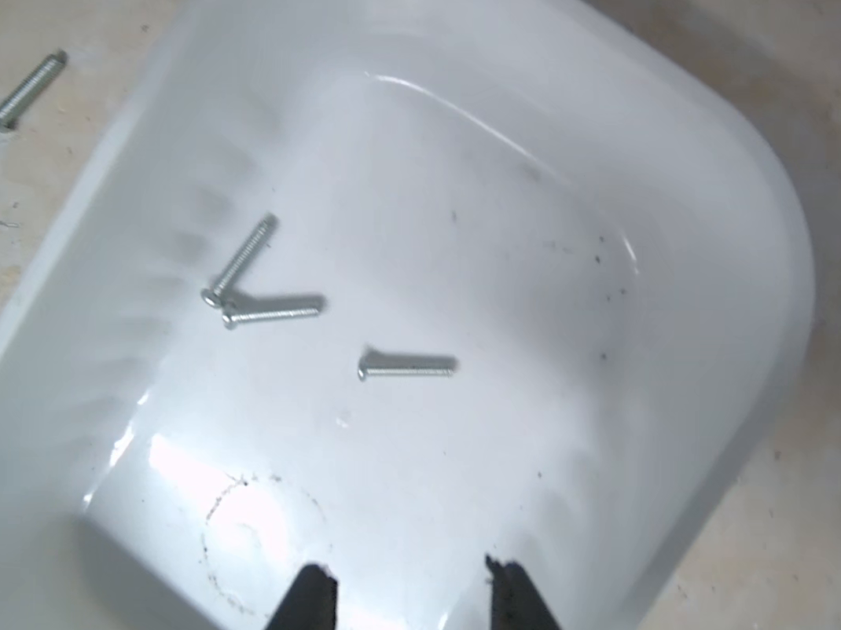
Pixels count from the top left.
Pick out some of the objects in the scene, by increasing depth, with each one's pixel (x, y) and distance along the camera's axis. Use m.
silver metal screw: [372, 362]; 0.185 m
silver metal screw: [236, 311]; 0.188 m
silver metal screw: [215, 294]; 0.190 m

